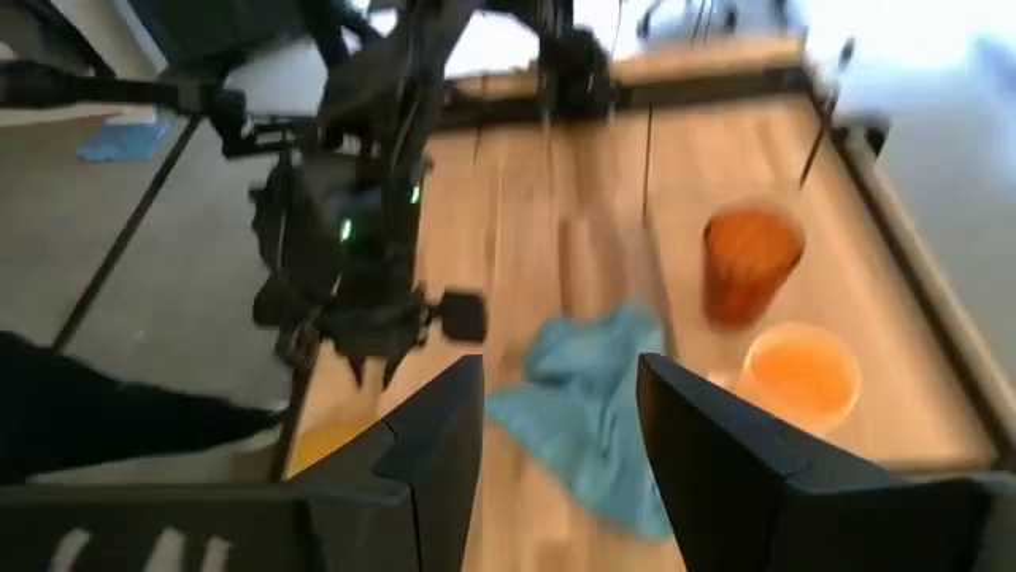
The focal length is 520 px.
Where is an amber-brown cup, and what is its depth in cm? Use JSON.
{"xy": [753, 237], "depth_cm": 51.5}
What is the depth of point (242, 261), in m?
2.027
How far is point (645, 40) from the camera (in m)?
2.571
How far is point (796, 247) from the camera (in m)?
0.477
